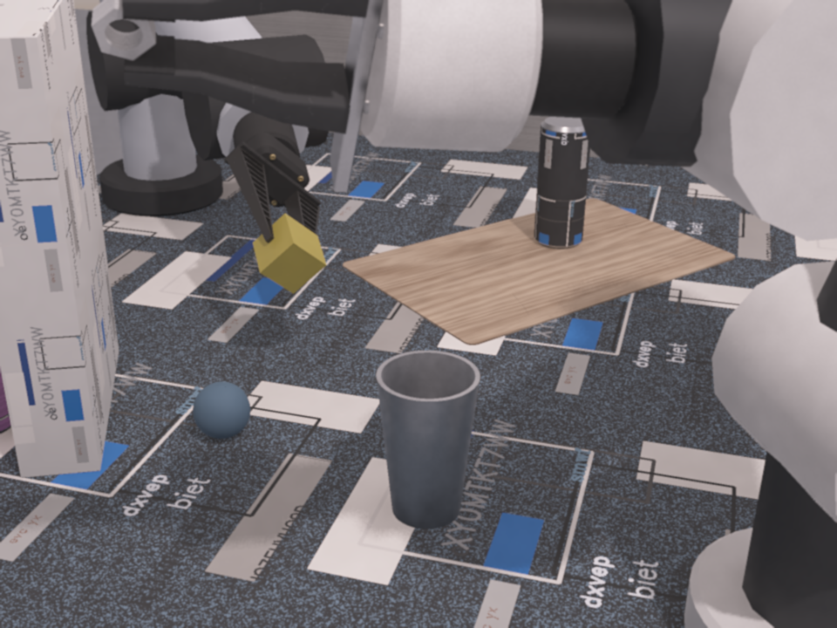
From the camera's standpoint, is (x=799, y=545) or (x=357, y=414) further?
(x=357, y=414)

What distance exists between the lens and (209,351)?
3.037ft

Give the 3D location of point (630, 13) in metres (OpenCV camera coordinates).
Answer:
(0.080, -0.113, 0.398)

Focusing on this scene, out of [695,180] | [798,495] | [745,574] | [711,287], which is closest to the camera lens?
[798,495]

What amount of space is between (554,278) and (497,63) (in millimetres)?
710

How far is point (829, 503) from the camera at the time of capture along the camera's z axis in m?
0.493

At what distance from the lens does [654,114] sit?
15.35 inches

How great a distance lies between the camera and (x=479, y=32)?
36.6 centimetres

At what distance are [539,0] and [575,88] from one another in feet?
0.123

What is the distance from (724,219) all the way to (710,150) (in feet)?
2.856

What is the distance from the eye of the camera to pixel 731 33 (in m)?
0.378

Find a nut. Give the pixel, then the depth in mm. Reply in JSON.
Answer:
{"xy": [119, 40], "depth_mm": 378}

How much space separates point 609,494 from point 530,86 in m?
0.431

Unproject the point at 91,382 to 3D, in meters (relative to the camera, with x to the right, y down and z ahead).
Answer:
(-0.230, 0.048, 0.747)

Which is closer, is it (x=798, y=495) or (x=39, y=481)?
(x=798, y=495)

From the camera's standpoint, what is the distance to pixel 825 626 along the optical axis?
557 millimetres

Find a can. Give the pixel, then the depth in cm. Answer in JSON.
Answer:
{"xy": [561, 183], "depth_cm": 110.2}

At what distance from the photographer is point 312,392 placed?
0.864 m

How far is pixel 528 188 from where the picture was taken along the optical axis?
1.319m
